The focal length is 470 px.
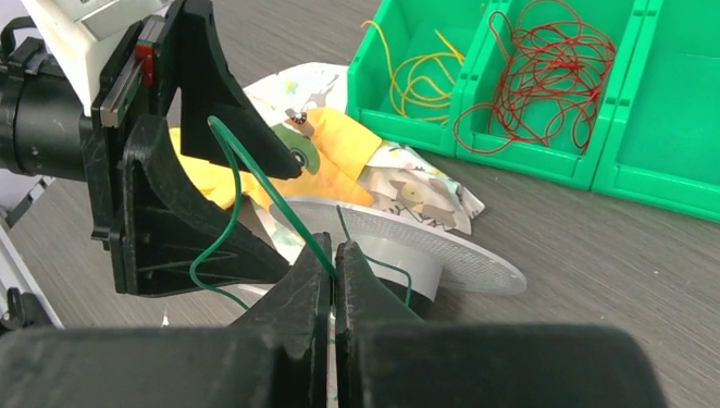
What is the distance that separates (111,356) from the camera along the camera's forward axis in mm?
33

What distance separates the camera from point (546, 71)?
1.580 feet

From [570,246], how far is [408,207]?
15.2 centimetres

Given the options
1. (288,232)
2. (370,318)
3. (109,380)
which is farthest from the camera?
(288,232)

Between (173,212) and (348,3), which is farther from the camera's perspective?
(348,3)

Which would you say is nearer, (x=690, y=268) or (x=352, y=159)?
(x=690, y=268)

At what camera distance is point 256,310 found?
3.51 inches

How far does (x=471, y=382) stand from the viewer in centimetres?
3.3

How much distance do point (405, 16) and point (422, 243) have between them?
0.322 metres

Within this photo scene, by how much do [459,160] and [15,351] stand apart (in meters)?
0.472

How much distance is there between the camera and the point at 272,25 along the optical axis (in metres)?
0.643

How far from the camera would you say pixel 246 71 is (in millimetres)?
628

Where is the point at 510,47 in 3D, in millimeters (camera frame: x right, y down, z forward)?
(150, -156, 468)

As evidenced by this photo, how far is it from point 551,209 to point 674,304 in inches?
4.72

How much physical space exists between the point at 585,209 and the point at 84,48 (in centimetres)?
40.8

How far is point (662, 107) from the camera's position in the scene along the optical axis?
43.8 centimetres

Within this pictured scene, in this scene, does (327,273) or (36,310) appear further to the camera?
(36,310)

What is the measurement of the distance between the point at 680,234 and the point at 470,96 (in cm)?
21.0

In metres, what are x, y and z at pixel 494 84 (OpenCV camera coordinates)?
(0.130, -0.116, 0.457)

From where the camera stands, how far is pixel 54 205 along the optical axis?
653 mm

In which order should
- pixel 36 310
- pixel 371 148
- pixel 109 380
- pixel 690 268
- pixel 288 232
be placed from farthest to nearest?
pixel 36 310 → pixel 288 232 → pixel 371 148 → pixel 690 268 → pixel 109 380

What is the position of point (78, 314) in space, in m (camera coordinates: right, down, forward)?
(-0.347, 0.137, 0.569)

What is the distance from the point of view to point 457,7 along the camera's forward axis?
50.7 centimetres
